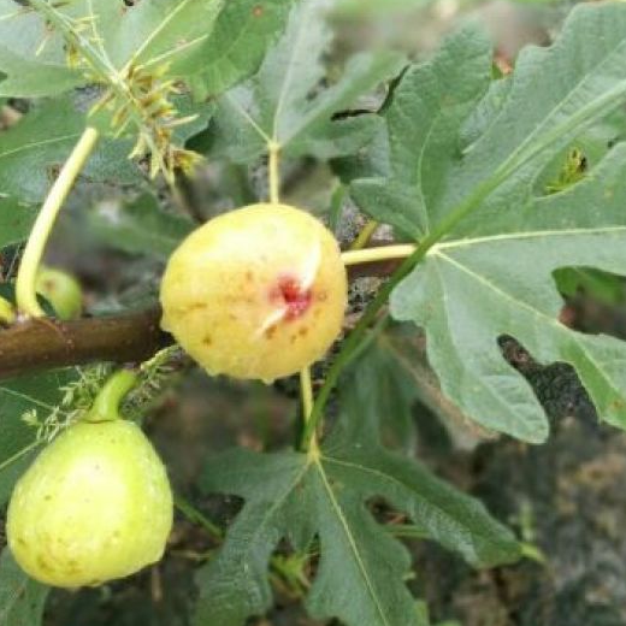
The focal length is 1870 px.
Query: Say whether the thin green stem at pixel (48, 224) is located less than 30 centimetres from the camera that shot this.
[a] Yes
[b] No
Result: b
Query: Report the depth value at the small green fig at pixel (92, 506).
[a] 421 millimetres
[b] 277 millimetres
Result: a
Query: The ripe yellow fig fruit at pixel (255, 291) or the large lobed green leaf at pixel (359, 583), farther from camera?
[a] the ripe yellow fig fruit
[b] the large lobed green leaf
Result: b
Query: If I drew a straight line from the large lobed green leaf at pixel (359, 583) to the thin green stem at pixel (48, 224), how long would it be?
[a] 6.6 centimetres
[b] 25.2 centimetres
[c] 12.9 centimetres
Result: c
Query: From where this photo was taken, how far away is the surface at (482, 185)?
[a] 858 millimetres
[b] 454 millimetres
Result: b
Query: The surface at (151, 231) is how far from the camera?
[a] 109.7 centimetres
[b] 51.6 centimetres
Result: b
